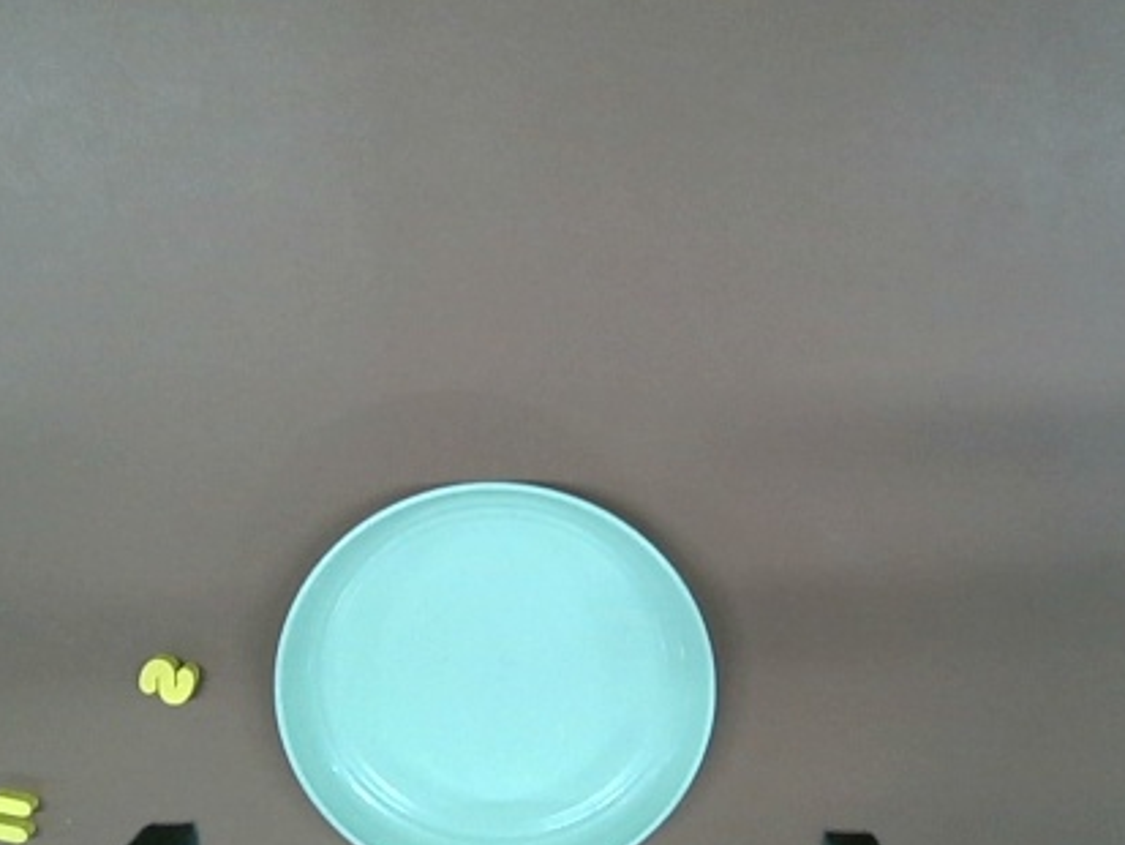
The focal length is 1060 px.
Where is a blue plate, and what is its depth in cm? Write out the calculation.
Position in the image: (494, 671)
Opposite edges: (276, 686), (712, 686)
Span in the image = 712 - 276 = 436 px
Real span ≈ 19.7 cm
Depth = focal length * real span / span in the image = 1060 * 19.7 / 436 = 47.9 cm
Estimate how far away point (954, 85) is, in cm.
45.0
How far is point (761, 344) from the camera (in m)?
0.471
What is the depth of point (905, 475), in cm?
48.5
